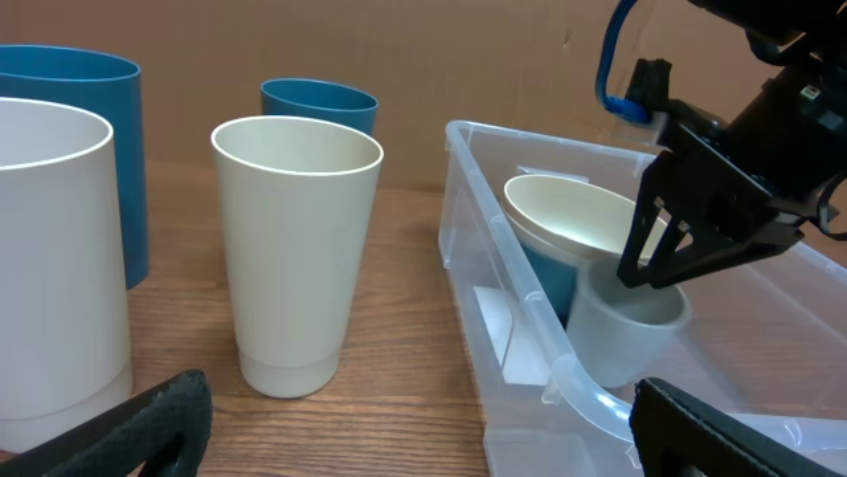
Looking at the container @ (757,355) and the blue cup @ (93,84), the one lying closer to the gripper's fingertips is the blue cup.
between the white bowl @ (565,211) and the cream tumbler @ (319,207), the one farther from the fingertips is the white bowl.
